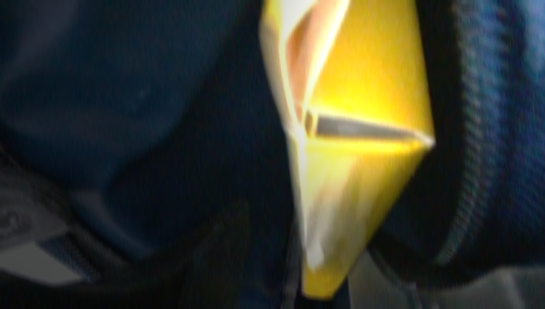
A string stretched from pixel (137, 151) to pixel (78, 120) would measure 0.5 inches.
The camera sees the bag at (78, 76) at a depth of 2.9 inches.
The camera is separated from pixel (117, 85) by 3.0 inches.
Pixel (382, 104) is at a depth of 2.1 inches.
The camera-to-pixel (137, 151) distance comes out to 3.4 inches.
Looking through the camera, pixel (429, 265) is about 3.1 inches away.
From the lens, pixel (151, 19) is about 2.8 inches away.
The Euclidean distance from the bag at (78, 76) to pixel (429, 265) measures 3.4 inches.
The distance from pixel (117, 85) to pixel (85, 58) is 0.3 inches.
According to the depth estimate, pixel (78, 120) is 3.1 inches from the camera.
